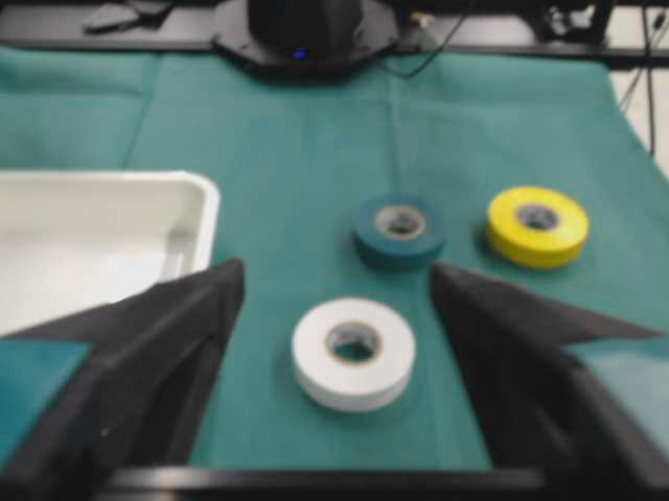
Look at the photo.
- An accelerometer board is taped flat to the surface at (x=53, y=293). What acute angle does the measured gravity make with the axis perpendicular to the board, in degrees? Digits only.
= 2
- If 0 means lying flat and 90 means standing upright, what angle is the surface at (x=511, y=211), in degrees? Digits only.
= 3
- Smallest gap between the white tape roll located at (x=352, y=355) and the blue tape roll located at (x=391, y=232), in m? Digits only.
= 0.050
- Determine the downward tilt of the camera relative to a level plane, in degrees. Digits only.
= 43
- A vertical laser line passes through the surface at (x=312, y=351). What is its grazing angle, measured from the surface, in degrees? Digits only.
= 89
